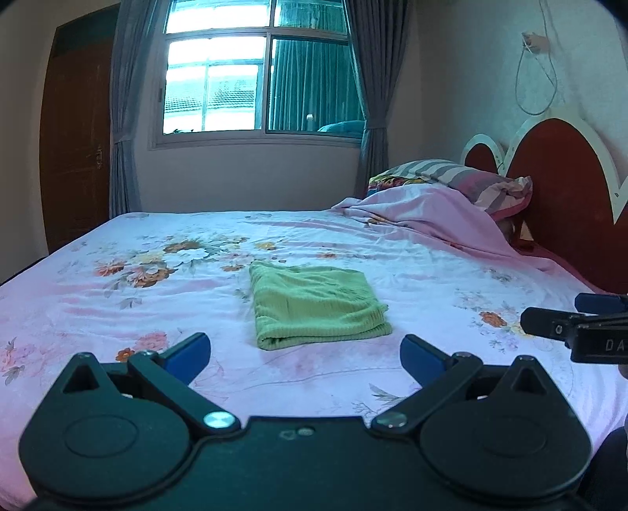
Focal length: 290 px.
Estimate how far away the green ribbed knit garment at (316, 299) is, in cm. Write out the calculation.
True size: about 22.0 cm
Opposite edges: (254, 306), (373, 293)
Apparent size = sqrt((373 - 254)^2 + (306 - 293)^2) = 120 px
Depth = focal length * true size / apparent size = 290 * 22.0 / 120 = 53.2 cm
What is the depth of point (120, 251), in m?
0.788
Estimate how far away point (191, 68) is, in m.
1.768
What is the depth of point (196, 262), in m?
0.717
